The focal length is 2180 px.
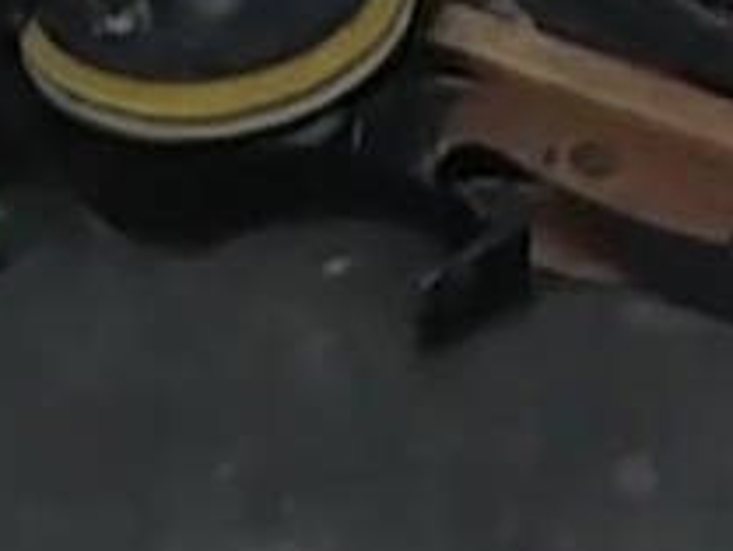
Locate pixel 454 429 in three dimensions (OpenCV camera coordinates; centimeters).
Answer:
(2.5, 4.4, 61.6)

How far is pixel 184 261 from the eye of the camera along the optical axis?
0.655m

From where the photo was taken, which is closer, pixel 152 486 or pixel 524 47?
pixel 152 486

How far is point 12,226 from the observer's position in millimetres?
645

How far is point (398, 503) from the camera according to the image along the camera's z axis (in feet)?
1.977

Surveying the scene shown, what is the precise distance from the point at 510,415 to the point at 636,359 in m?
0.042

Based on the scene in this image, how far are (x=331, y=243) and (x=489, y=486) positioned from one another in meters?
0.097

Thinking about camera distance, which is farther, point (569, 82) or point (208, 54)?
point (569, 82)

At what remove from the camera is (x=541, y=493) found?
60.4cm

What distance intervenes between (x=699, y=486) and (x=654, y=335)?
5.4 cm

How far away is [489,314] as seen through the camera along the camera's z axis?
63.4cm

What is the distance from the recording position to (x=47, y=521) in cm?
59.0

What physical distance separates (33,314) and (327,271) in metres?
0.090

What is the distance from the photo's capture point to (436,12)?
28.12 inches

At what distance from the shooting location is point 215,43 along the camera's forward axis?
631 mm

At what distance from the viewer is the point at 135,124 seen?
639 millimetres

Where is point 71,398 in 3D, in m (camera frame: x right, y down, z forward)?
(-0.083, 0.035, 0.613)

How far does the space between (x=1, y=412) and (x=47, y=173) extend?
0.267 feet

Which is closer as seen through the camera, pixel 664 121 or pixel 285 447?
pixel 285 447

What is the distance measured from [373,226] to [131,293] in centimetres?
7.5

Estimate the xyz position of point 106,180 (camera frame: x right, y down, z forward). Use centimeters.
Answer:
(-7.7, -2.8, 65.0)
